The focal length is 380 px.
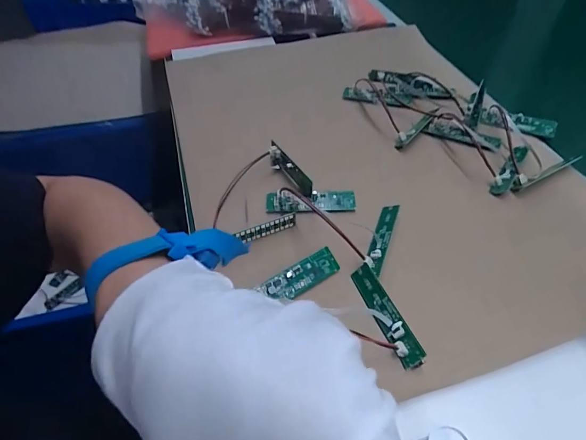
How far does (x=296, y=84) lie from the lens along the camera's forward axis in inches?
27.36

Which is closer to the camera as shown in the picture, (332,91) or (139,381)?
(139,381)

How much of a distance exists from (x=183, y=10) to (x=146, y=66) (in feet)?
1.12

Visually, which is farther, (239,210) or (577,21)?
(577,21)

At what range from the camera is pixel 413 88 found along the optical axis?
19.02 inches

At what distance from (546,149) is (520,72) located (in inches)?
39.85

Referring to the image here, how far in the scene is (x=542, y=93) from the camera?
4.315 ft

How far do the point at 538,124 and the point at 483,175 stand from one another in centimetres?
12.3

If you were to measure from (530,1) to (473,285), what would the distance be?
97.4 centimetres

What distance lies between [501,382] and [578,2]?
1.35m

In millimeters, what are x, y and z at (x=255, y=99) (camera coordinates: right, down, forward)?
(-72, -228, 721)

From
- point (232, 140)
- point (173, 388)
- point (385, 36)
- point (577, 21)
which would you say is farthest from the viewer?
point (577, 21)

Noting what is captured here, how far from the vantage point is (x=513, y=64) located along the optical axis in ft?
3.83

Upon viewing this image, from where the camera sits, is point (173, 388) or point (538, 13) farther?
point (538, 13)

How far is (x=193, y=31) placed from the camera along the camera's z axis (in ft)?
1.90

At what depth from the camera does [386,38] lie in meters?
0.64

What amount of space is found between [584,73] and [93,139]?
154.1cm

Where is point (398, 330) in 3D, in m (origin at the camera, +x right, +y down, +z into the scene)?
(0.074, 0.077, 0.265)

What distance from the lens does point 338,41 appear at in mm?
608

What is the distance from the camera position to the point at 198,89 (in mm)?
637

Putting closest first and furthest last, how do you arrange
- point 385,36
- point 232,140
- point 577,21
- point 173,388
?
point 173,388 → point 385,36 → point 232,140 → point 577,21

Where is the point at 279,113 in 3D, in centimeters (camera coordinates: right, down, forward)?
(-2.7, -21.8, 78.2)

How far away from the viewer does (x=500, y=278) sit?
39.7 centimetres
